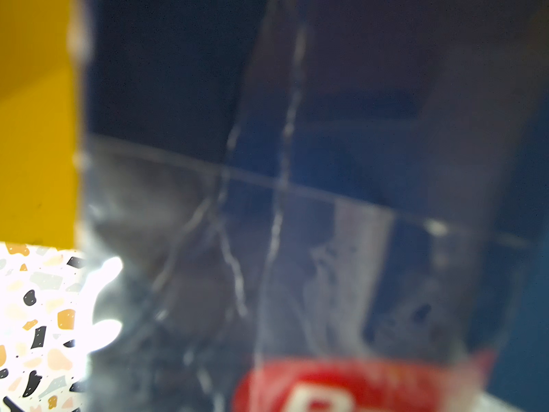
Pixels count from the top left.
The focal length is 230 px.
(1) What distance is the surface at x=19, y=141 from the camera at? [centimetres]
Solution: approximately 15.3 cm
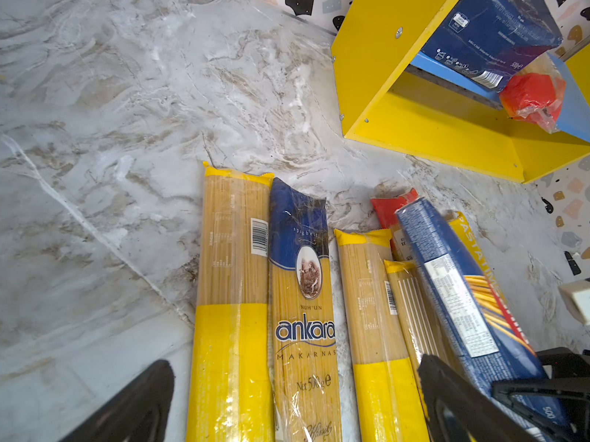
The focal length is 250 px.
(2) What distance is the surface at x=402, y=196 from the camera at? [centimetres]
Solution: approximately 37.8 cm
